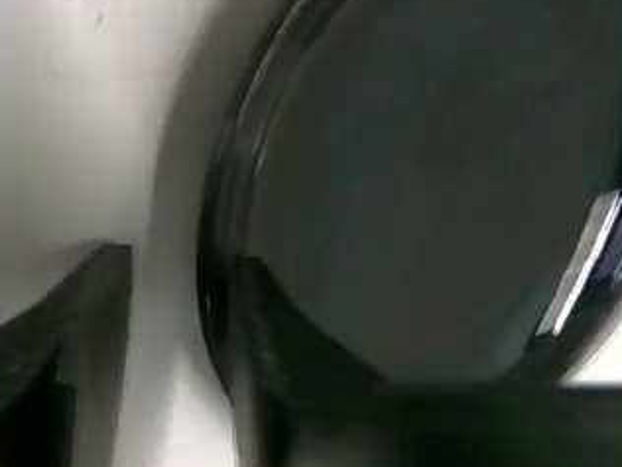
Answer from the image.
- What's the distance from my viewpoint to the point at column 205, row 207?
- Looks like 0.150 m.
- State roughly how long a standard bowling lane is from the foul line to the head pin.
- About 18 metres (60 feet)
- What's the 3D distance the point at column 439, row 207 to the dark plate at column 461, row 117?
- I'd say 0.022 m.
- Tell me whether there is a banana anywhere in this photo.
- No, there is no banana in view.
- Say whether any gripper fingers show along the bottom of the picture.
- Yes, dark gripper fingers show along the bottom.
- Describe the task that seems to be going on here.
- The gripper seems to be reaching for the rim of a dark, round, plate-like object, perhaps to pick it up.
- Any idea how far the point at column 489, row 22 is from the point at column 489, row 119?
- Around 0.024 m, point to point.
